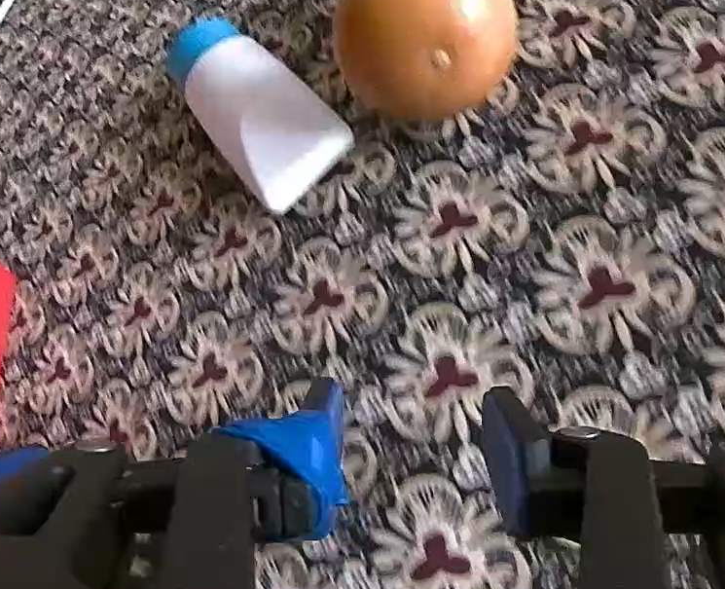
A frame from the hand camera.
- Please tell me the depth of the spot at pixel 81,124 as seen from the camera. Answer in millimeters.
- I'd estimate 372 millimeters.
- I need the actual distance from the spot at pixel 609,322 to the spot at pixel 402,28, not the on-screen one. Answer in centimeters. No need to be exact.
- Roughly 10 centimeters in a straight line.
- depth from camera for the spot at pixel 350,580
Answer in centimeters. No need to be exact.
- Looks like 19 centimeters.
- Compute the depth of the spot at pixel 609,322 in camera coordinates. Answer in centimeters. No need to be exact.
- Looks like 18 centimeters.
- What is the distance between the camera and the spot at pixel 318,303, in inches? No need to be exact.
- It's 9 inches away.
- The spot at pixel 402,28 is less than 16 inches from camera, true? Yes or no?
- Yes.
